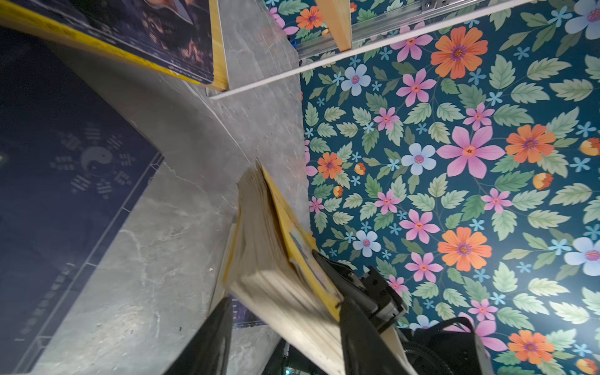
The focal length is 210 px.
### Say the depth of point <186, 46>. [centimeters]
20.6

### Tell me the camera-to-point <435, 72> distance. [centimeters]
58.4

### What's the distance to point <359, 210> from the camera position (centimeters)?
71.7

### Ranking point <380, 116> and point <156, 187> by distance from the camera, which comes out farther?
point <380, 116>

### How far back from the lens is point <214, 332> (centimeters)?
7.1

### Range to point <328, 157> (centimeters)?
73.8

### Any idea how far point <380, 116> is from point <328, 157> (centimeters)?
20.0

